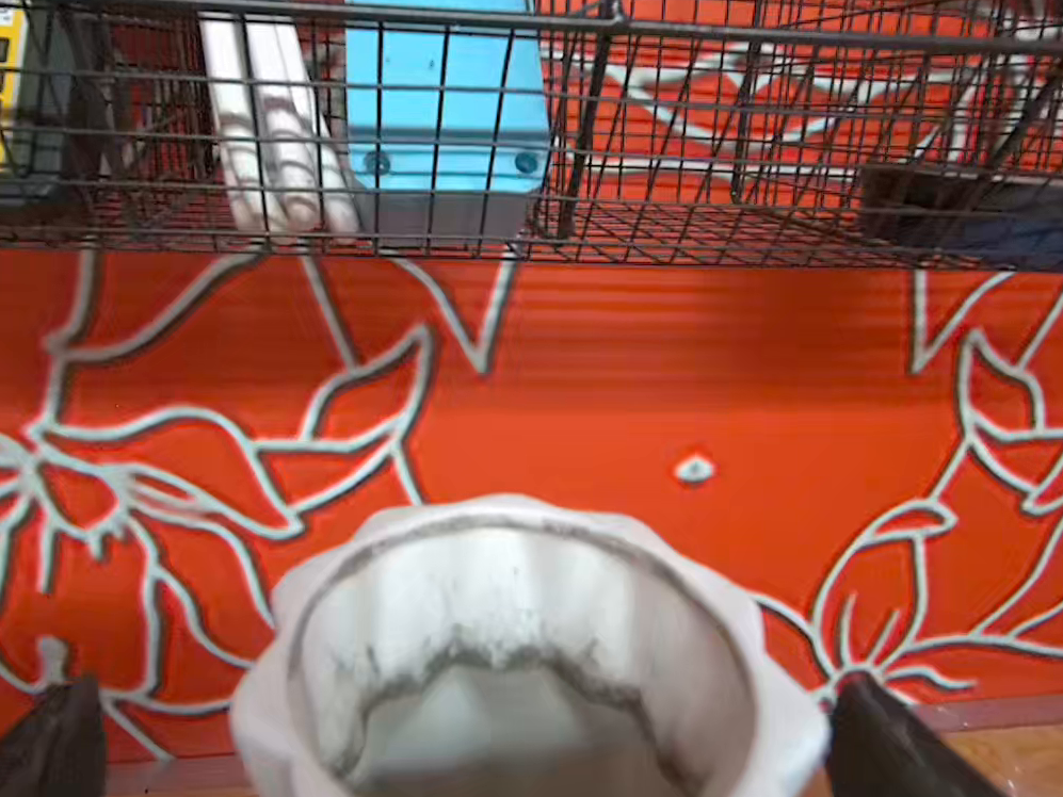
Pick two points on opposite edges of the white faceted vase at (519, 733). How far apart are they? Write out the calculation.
Physical size ~ 6.7 cm
Opposite edges: (234, 733), (826, 733)
Size in the image = 826 - 234 = 592 px
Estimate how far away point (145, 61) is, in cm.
19.3
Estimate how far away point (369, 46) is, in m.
0.175
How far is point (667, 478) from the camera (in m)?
0.377
